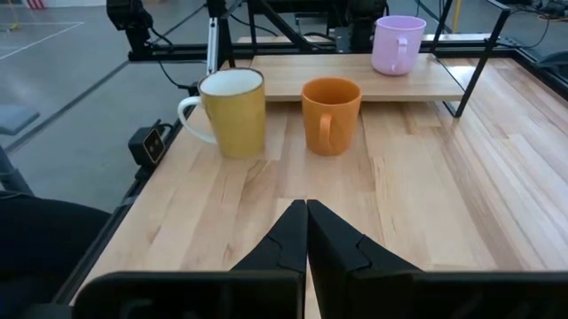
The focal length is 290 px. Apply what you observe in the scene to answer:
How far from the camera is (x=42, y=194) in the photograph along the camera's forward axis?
155.5 cm

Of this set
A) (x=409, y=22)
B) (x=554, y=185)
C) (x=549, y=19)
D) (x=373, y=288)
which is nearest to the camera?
(x=373, y=288)

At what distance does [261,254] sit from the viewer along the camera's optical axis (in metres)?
0.064

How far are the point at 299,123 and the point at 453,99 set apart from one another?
0.273 metres

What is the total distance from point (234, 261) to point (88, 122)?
2257mm

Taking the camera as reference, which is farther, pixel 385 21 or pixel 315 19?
pixel 315 19

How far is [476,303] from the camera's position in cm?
3.7

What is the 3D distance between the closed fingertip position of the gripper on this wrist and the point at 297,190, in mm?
298

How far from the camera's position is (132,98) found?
7.692 feet

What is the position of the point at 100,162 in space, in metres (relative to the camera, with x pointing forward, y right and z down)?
(1.734, -1.091, 0.002)

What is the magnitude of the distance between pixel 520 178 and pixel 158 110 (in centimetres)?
221.8

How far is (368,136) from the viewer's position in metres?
0.493

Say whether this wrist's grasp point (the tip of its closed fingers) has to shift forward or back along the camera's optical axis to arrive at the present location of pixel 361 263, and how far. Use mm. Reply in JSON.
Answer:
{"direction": "back", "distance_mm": 48}

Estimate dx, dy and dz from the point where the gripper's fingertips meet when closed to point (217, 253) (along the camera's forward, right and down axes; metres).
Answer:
(0.227, -0.084, 0.089)

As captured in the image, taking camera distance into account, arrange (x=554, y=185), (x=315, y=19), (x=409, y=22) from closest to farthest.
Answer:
(x=554, y=185), (x=409, y=22), (x=315, y=19)

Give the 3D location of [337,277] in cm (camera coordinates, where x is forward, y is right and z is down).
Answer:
(6.8, 1.3, 2.7)

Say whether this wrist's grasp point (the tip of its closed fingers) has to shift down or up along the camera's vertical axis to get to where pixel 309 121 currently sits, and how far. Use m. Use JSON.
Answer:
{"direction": "up", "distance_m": 0.078}

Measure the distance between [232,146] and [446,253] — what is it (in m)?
0.315

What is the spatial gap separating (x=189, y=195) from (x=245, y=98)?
0.157 metres

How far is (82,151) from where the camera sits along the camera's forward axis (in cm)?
182.9

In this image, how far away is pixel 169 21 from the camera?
363.9cm

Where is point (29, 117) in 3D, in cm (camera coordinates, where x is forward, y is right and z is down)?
(63.8, -56.1, -10.0)

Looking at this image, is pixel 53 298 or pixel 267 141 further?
pixel 267 141

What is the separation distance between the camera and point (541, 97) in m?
0.563

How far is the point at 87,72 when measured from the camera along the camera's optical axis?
2792 millimetres

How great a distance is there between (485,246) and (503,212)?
67mm

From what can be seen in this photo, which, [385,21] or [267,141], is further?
[385,21]
